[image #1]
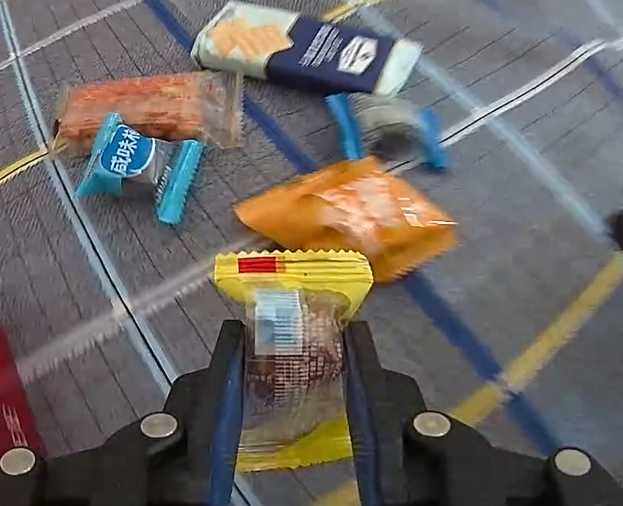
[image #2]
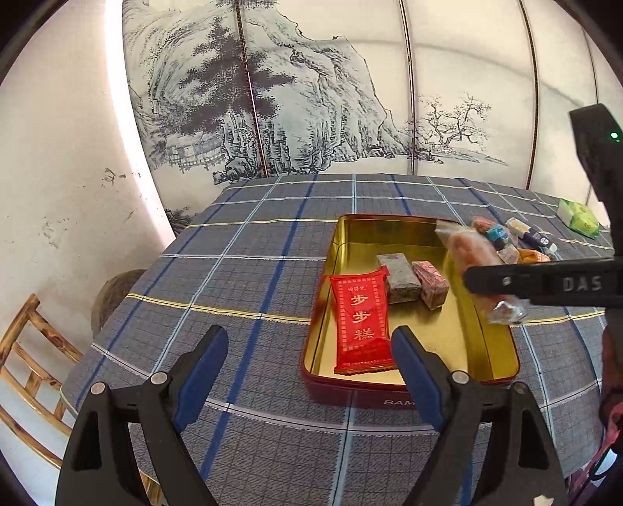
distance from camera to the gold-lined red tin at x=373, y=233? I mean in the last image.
33.8 centimeters
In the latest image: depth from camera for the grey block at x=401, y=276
24.9 centimeters
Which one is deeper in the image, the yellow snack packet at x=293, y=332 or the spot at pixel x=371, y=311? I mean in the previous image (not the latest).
The spot at pixel x=371, y=311
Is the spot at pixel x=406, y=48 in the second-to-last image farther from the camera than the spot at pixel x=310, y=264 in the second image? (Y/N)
N
